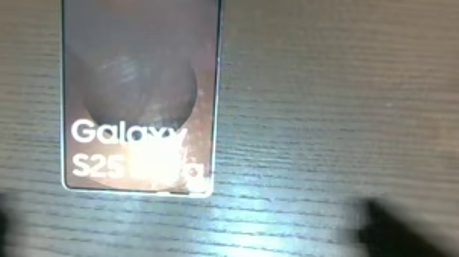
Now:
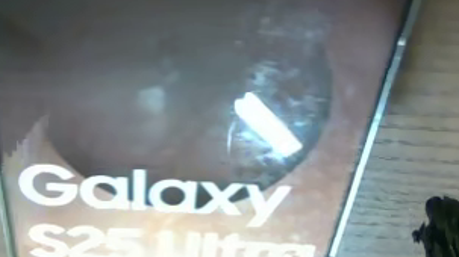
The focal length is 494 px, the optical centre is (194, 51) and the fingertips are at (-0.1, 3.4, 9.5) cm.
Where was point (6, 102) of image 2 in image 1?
[70, 84]
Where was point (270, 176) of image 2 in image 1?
[177, 123]
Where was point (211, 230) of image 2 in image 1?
[155, 155]
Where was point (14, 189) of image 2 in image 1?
[68, 133]
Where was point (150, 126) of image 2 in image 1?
[126, 99]
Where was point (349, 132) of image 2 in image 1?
[206, 99]
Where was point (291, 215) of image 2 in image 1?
[189, 145]
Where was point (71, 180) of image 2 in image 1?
[93, 128]
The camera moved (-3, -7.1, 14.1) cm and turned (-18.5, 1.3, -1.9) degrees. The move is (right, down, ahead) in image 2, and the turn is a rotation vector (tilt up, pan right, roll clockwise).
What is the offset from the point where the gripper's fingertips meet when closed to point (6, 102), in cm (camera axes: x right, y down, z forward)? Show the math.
Match in image 1: (70, 84)
Lens distortion: small
With the camera's turn undone = (70, 84) rotated by (18.5, -1.3, 1.9) degrees = (55, -83)
Disparity in y = -83 − 102 = -185 px
Pixels from centre = -83 − 51 = -134 px
Depth = (focal length × move down − pixels from centre × move ahead) ÷ disparity = (494 × (-7.1) − (-134) × 14.1) ÷ (-185) = (-3507.4 − (-1889.4)) ÷ (-185) = -1618 ÷ (-185) = 8.7 cm
Right of the camera = (x − centre x) × depth ÷ focal length = (6 − 194) × 8.7 ÷ 494 = -3.3 cm
Down from the camera = (y − centre y) × depth ÷ focal length = (102 − 51) × 8.7 ÷ 494 = 0.9 cm
From the fingertips = (right, down, depth) − fingertips = (-3.3, 0.9, 8.7) − (-0.1, 3.4, 9.5) = (-3.2, -2.5, -0.8) cm
Between the fingers? no
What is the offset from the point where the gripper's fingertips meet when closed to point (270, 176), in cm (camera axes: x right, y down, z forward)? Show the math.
Match in image 1: (177, 123)
Lens distortion: small
With the camera's turn undone = (177, 123) rotated by (18.5, -1.3, 1.9) degrees = (166, -39)
Disparity in y = -39 − 176 = -215 px
Pixels from centre = -39 − 51 = -90 px
Depth = (focal length × move down − pixels from centre × move ahead) ÷ disparity = (494 × (-7.1) − (-90) × 14.1) ÷ (-215) = (-3507.4 − (-1269)) ÷ (-215) = -2238.4 ÷ (-215) = 10.4 cm
Right of the camera = (x − centre x) × depth ÷ focal length = (270 − 194) × 10.4 ÷ 494 = 1.6 cm
Down from the camera = (y − centre y) × depth ÷ focal length = (176 − 51) × 10.4 ÷ 494 = 2.6 cm
From the fingertips = (right, down, depth) − fingertips = (1.6, 2.6, 10.4) − (-0.1, 3.4, 9.5) = (1.7, -0.8, 0.9) cm
Between the fingers? maybe
